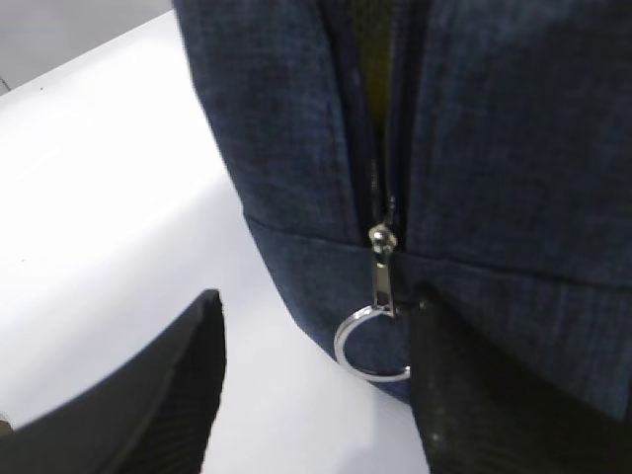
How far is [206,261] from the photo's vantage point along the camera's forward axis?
28.3 centimetres

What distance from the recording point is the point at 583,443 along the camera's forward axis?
0.061m

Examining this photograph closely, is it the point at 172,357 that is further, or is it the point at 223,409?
the point at 223,409

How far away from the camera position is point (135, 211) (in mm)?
340

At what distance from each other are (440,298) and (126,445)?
0.247 feet

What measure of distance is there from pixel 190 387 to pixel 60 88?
582mm

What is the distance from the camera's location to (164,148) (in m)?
0.397

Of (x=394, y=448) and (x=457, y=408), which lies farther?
(x=394, y=448)

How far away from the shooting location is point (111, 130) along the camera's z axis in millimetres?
449

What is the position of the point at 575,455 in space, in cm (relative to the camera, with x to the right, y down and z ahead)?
(3.1, 2.8, 5.8)

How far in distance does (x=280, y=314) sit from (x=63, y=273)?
0.159m

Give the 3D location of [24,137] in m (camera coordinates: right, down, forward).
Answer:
(-0.293, -0.081, 0.487)

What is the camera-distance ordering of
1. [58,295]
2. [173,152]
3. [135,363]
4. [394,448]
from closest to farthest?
[135,363], [394,448], [58,295], [173,152]

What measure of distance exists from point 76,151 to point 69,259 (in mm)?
154

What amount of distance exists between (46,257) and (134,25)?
50.8 cm

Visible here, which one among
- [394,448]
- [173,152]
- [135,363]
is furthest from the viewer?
[173,152]

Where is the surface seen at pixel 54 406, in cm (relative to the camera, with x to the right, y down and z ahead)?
(-12.6, 9.0, 23.4)

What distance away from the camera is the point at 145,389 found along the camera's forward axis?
0.077 metres

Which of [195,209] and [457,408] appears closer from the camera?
[457,408]

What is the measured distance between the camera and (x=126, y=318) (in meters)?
0.265

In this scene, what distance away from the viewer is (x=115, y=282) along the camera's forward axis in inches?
11.40

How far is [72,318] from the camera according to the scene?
27.6cm

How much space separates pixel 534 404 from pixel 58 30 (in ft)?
2.541
